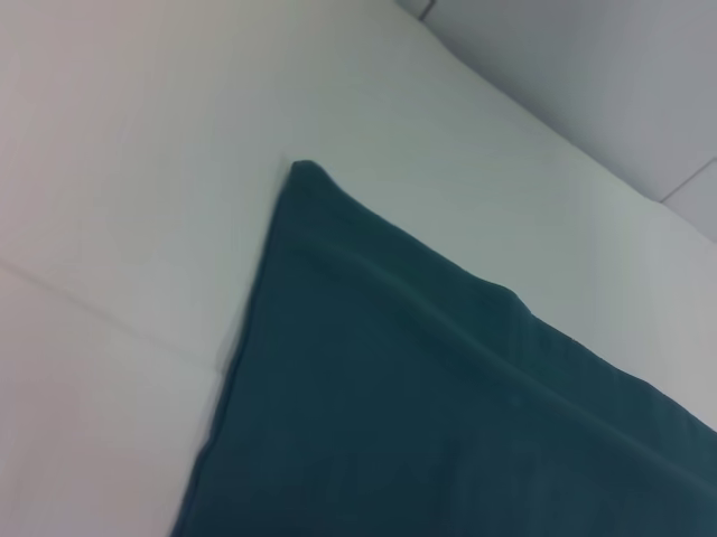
What is the depth value of the point at (x=634, y=441)? A rough figure will do.

46 cm

which one closer to camera, the point at (x=630, y=39) or the point at (x=323, y=461)?

The point at (x=323, y=461)

For the point at (x=650, y=520) and the point at (x=654, y=50), which is farther from the camera?

The point at (x=654, y=50)

What's the depth of the point at (x=93, y=52) in this frame? A rough figure will do.

40 cm

Give me the range from the camera to the point at (x=235, y=357). A rough figure will do.

31 cm

